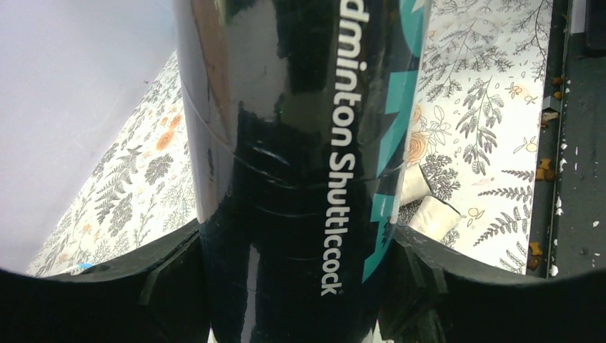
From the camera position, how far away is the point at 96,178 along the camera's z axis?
58.4cm

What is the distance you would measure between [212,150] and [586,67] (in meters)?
0.336

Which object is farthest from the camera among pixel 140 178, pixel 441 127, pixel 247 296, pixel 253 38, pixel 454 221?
pixel 140 178

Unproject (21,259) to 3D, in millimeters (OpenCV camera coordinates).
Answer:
(-506, 152, 545)

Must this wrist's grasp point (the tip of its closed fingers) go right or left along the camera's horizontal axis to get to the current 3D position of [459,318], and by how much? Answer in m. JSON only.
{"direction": "right", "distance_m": 0.036}

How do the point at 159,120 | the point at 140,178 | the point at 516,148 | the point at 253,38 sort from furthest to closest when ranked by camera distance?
1. the point at 159,120
2. the point at 140,178
3. the point at 516,148
4. the point at 253,38

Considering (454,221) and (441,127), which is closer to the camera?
(454,221)

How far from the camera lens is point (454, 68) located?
0.325 metres

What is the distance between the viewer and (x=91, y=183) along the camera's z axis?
1.913 feet

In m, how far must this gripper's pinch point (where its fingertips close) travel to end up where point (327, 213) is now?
0.080

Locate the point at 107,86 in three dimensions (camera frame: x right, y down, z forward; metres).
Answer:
(-0.407, -0.182, 0.629)

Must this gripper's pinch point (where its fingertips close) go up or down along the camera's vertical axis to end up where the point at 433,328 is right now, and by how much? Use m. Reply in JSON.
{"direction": "down", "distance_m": 0.021}

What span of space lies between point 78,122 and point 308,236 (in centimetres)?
69.4

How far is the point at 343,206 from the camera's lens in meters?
0.071

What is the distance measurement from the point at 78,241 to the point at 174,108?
0.277 m

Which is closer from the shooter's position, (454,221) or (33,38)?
(454,221)

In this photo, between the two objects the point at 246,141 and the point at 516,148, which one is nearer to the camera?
the point at 246,141

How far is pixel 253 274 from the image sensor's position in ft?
0.259

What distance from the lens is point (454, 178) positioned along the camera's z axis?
26.8cm

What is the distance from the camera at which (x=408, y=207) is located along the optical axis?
27.2 centimetres

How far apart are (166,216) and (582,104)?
18.57 inches

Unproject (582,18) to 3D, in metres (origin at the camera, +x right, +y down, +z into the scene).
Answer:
(0.259, -0.146, 0.284)

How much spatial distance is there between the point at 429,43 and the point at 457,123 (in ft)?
0.412

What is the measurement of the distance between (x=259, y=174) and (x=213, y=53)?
0.085ft

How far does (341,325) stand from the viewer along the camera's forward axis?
0.088 m

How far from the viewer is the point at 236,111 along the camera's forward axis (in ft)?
0.204

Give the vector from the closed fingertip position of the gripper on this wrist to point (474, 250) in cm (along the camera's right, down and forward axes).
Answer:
(13.3, 3.9, 8.4)
